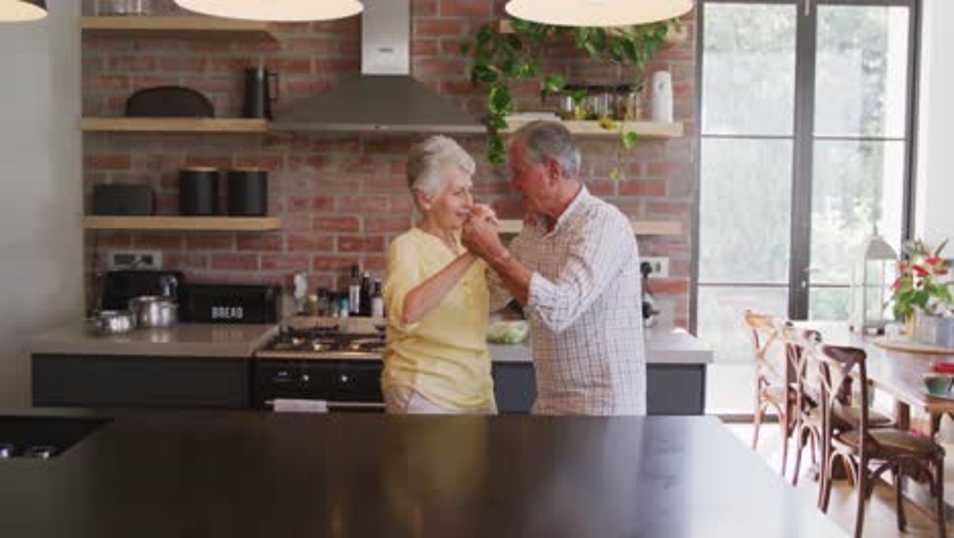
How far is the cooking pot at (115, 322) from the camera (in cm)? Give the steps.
Edge pixels: (89, 322), (135, 322)
True size ≈ 18.5 cm
Size in pixels = 135 - 89 = 46 px
Focal length ≈ 960 px
Depth = focal length · true size / size in pixels = 960 · 18.5 / 46 = 386.1 cm
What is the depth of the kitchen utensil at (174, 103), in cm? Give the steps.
Edge pixels: (124, 105), (213, 106)
True size ≈ 39.3 cm
Size in pixels = √((213 - 124)² + (106 - 105)²) = 89 px
Depth = focal length · true size / size in pixels = 960 · 39.3 / 89 = 423.9 cm
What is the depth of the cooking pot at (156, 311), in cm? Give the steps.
Edge pixels: (129, 309), (177, 309)
True size ≈ 20.5 cm
Size in pixels = 177 - 129 = 48 px
Depth = focal length · true size / size in pixels = 960 · 20.5 / 48 = 410.0 cm
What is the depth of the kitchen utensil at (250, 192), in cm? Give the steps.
Edge pixels: (247, 167), (247, 216)
True size ≈ 21.2 cm
Size in pixels = 216 - 167 = 49 px
Depth = focal length · true size / size in pixels = 960 · 21.2 / 49 = 415.3 cm
